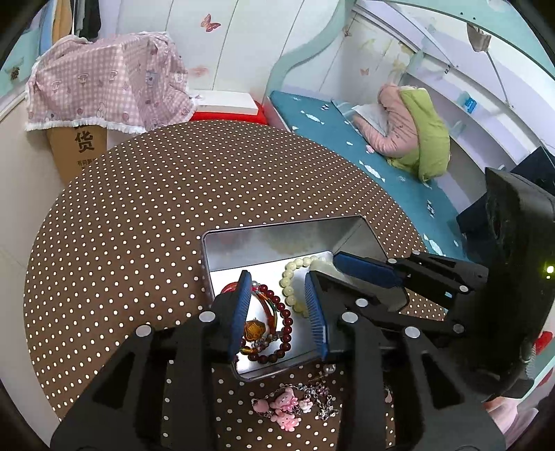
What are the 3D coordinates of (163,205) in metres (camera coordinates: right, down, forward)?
(-0.125, -0.020, 0.210)

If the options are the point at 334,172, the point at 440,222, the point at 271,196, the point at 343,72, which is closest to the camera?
the point at 271,196

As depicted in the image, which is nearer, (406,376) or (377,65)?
(406,376)

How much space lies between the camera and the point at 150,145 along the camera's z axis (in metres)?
0.26

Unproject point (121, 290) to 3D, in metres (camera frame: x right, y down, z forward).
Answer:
(-0.138, 0.059, 0.144)

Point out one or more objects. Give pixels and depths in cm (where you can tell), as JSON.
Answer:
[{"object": "pink charm chain", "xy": [288, 406]}, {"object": "silver tin box", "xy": [278, 232], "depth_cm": 16.1}, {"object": "cream bead bracelet", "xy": [290, 278]}, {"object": "covered cardboard box", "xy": [104, 87]}, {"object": "brown dotted table", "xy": [156, 208], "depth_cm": 20.5}, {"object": "blue bed", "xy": [347, 139], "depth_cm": 115.2}]

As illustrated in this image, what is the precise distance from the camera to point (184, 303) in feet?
0.52

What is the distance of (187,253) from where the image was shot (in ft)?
0.62

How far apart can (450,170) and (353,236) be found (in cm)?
162.6

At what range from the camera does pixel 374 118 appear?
1188 mm

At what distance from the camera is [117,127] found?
534mm

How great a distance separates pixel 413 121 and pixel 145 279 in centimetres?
140.3

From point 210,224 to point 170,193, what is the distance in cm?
6.6

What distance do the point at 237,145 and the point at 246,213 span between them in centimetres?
13.8

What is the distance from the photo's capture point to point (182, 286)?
0.17 m

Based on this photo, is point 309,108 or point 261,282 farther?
point 309,108

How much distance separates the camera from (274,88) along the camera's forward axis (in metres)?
1.31

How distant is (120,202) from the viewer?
0.19 m
